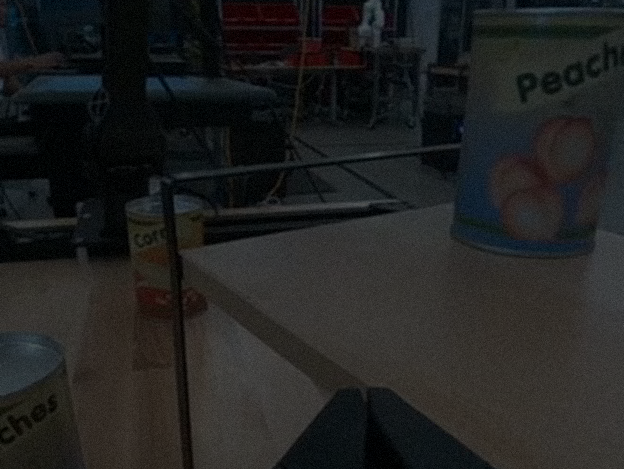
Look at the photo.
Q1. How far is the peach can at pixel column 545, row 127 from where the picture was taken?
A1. 24.2 cm.

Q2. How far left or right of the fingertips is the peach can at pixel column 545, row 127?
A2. 8.2 cm right.

